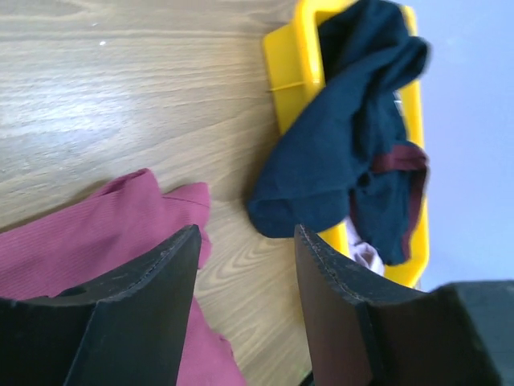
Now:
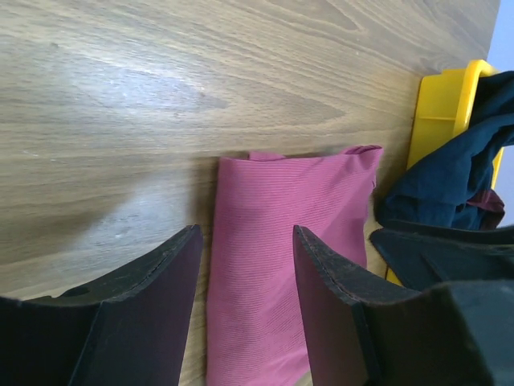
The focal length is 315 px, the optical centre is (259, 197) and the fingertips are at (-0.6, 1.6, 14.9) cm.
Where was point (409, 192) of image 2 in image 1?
[270, 194]
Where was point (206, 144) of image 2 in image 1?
out of view
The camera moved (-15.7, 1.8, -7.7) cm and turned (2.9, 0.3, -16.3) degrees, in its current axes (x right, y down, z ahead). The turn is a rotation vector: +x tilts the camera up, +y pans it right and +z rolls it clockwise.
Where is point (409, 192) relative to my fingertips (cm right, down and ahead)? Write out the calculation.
In image 1: (270, 194)
Lens distortion: small
Corrected for the turn = (270, 194) rotated by (-2.9, -0.3, 16.3) degrees = (267, 213)
Disparity in x = 267 - 409 = -142 px
Pixels from centre = 267 - 259 = 8 px
Depth = (focal length · move right - pixels from centre · move ahead) / disparity = (315 · (-15.7) - 8 · (-7.7)) / (-142) = (-4945.5 - (-61.6)) / (-142) = -4883.9 / (-142) = 34.4 cm
Right of the camera ≈ 16.6 cm
Down from the camera ≈ -0.5 cm
From the fingertips = (right, down, depth) - fingertips = (16.6, -0.5, 34.4) - (-0.6, 1.6, 14.9) = (17.2, -2.1, 19.5) cm
Would the fingertips close on that exact spot? no
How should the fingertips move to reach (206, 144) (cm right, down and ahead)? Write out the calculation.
In image 1: out of view, so can't triangulate
Estimated depth ≈ 19.2 cm
Right of the camera = (x - centre x) · depth / focal length = (206 - 259) · 19.2 / 315 = -3.2 cm
Down from the camera = (y - centre y) · depth / focal length = (144 - 197) · 19.2 / 315 = -3.2 cm
From the fingertips = (right, down, depth) - fingertips = (-3.2, -3.2, 19.2) - (-0.6, 1.6, 14.9) = (-2.6, -4.8, 4.3) cm
Would the fingertips close on that exact spot? no
